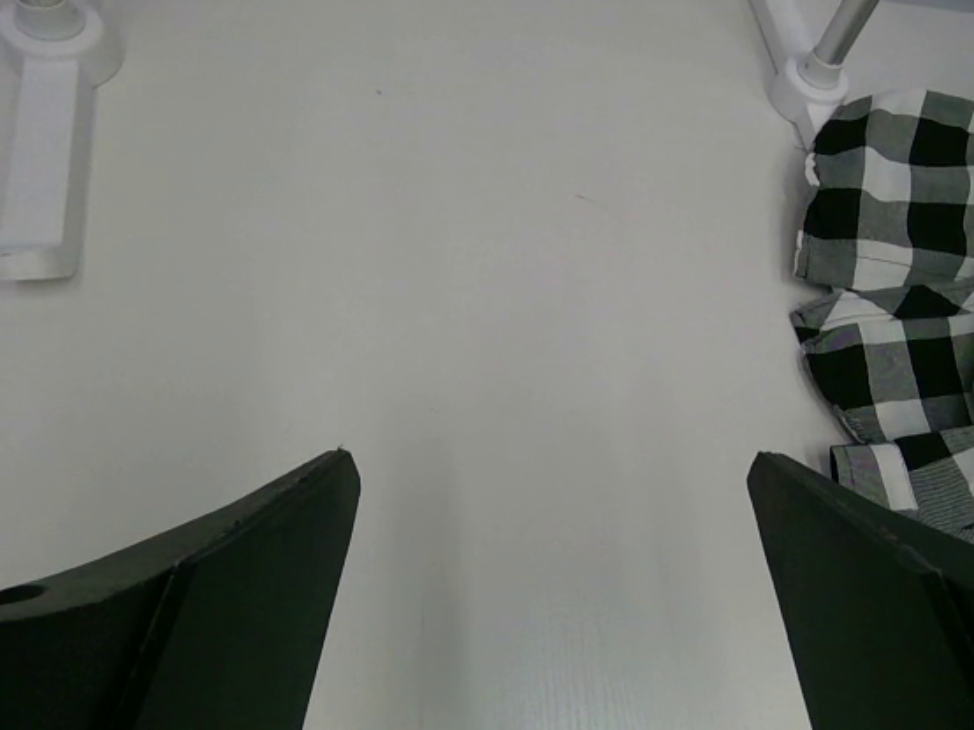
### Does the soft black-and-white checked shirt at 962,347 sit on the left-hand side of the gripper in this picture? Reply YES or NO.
NO.

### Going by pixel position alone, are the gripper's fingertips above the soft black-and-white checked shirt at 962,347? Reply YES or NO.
NO.

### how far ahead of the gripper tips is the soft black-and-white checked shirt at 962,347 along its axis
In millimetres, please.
242 millimetres.

